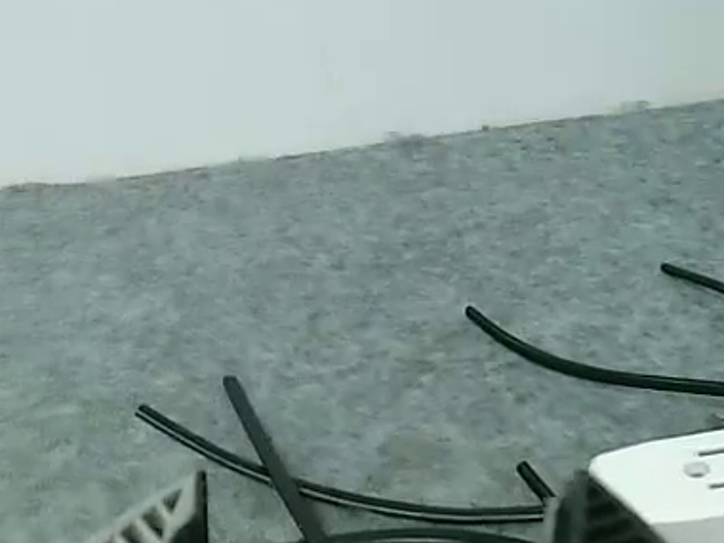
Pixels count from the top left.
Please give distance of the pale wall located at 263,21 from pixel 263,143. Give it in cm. About 5.8 centimeters
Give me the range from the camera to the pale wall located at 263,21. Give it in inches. About 15.8 inches
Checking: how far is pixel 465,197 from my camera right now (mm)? About 394 millimeters
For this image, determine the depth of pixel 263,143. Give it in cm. About 43.1 centimeters
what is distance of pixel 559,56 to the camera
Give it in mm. About 435 millimeters
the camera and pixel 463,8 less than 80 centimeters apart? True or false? True
